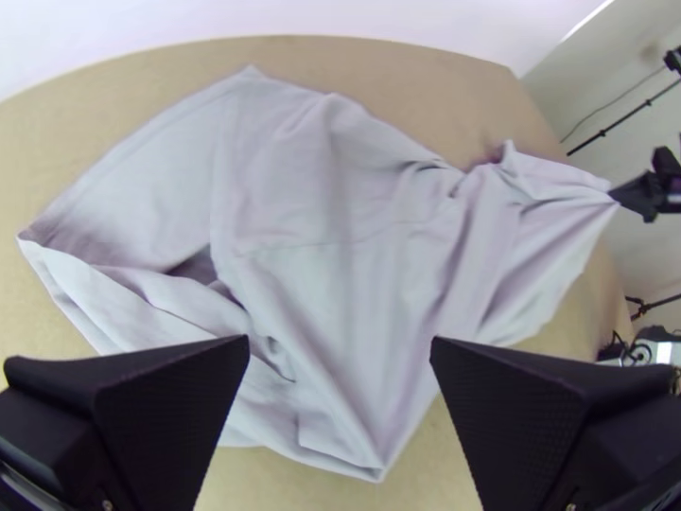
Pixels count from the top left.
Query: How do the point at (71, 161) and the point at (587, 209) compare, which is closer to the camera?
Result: The point at (71, 161)
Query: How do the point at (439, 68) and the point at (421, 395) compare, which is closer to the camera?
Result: The point at (421, 395)
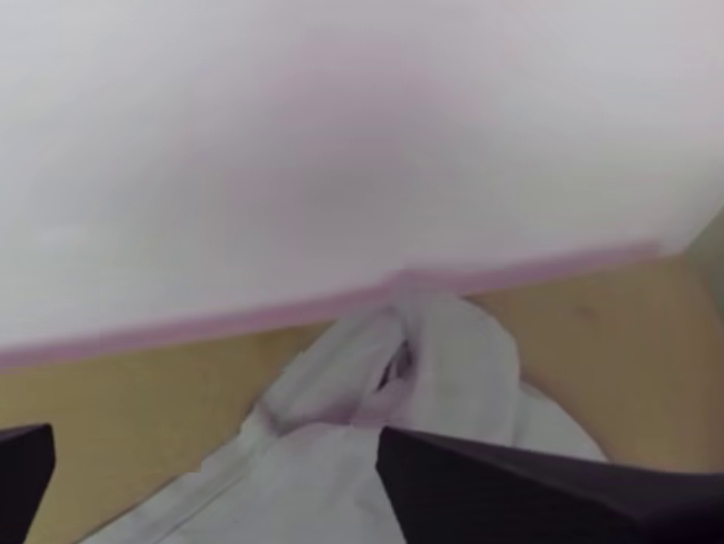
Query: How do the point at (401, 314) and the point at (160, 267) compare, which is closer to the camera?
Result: The point at (160, 267)
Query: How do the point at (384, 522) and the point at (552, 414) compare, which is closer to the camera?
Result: The point at (384, 522)
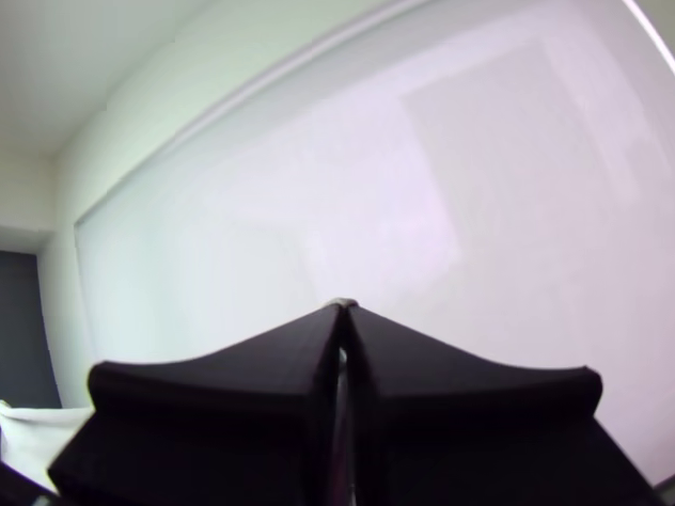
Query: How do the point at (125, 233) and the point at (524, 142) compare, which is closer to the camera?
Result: The point at (524, 142)
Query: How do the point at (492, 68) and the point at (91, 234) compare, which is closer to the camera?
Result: The point at (492, 68)
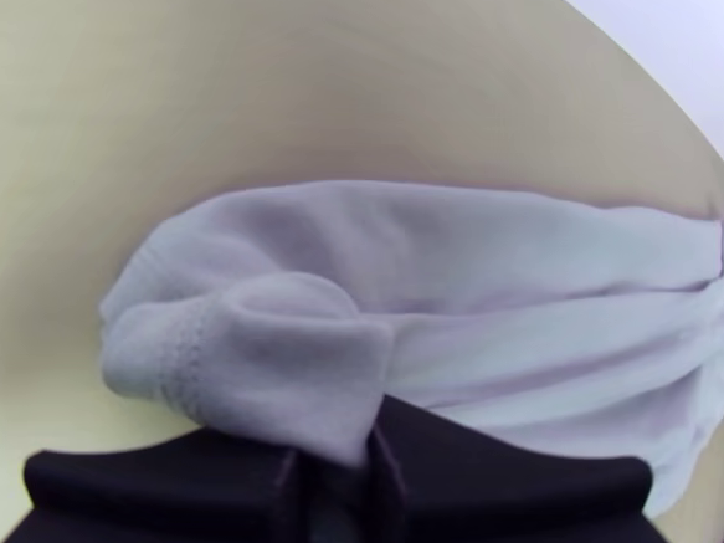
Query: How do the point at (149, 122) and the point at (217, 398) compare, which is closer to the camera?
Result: The point at (217, 398)
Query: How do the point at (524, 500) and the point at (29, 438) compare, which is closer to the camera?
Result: The point at (524, 500)
